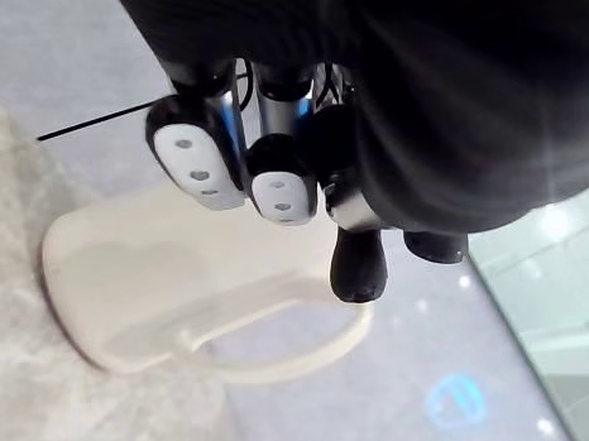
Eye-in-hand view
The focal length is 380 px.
[INFO] the mug near (183,286) camera range (inches): 5.9
[INFO] the spot at (310,73) camera depth (inches): 3.9
[INFO] the spot at (574,351) camera distance (inches): 14.5
[INFO] the spot at (243,171) vs the spot at (178,36) farther: spot at (243,171)
[INFO] camera-nearest of the spot at (209,1) and the spot at (306,293): spot at (209,1)
[INFO] camera-to-spot at (151,166) distance (inches): 18.0
[INFO] the spot at (151,166) distance from the mug near (183,286) (inches): 13.4
[INFO] 3D distance between the spot at (306,293) and the spot at (574,351) (inches): 14.8
